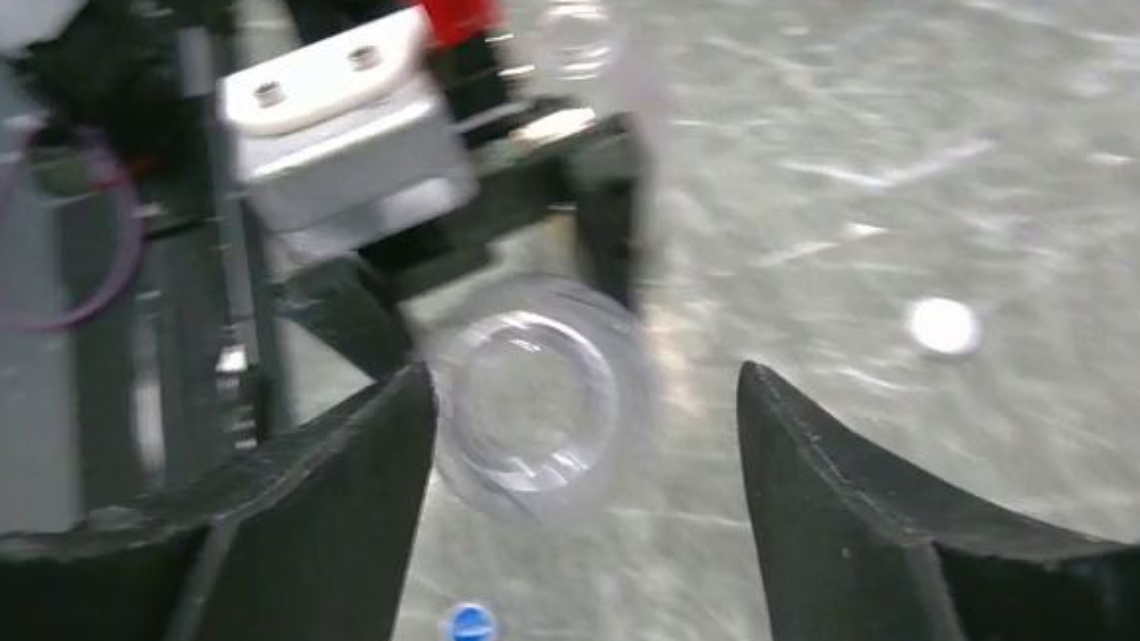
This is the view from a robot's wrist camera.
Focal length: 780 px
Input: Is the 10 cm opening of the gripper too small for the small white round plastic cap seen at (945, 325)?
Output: No.
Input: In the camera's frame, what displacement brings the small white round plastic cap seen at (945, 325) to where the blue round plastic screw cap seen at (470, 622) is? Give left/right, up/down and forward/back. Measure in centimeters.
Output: 31.2 cm left; 17.8 cm down; 5.2 cm back.
